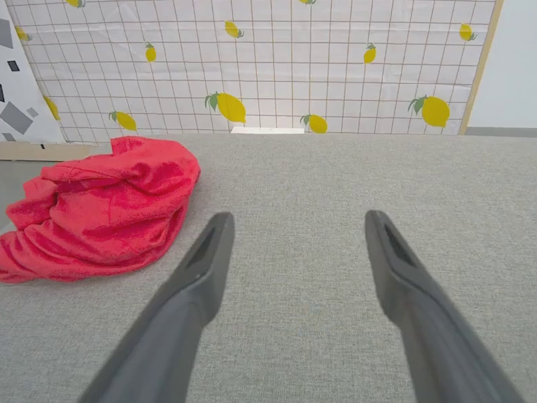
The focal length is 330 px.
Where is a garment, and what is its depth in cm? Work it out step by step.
Position in the image: (99, 208)
Opposite edges: (70, 160), (118, 274)
Span in pixels = √((118 - 70)² + (274 - 160)²) = 124 px
Real span ≈ 10.6 cm
Distance from the camera = focal length · real span / span in pixels = 330 · 10.6 / 124 = 28.2 cm
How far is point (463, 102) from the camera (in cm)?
92.6
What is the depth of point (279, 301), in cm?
25.5
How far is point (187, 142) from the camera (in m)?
0.48
